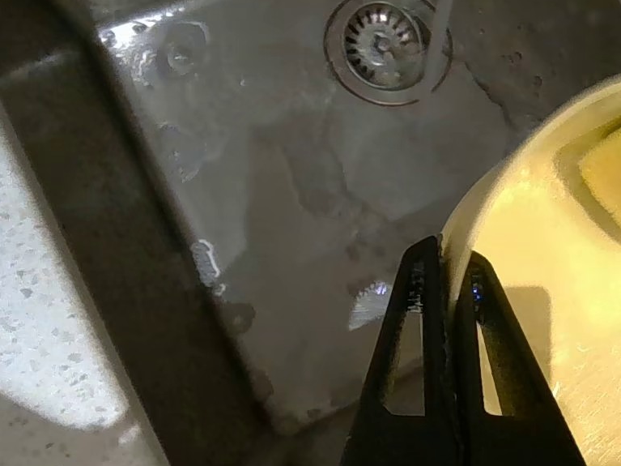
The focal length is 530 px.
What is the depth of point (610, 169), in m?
0.150
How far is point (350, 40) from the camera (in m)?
0.479
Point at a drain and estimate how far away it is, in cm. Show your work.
Pixel: (375, 40)
Edges: (324, 36), (425, 53)
Span in the image = sqrt((425 - 324)**2 + (53 - 36)**2) = 102 px
Real span ~ 9.4 cm
Distance from the camera = focal length * real span / span in the image = 530 * 9.4 / 102 = 48.8 cm
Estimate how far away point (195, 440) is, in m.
0.256
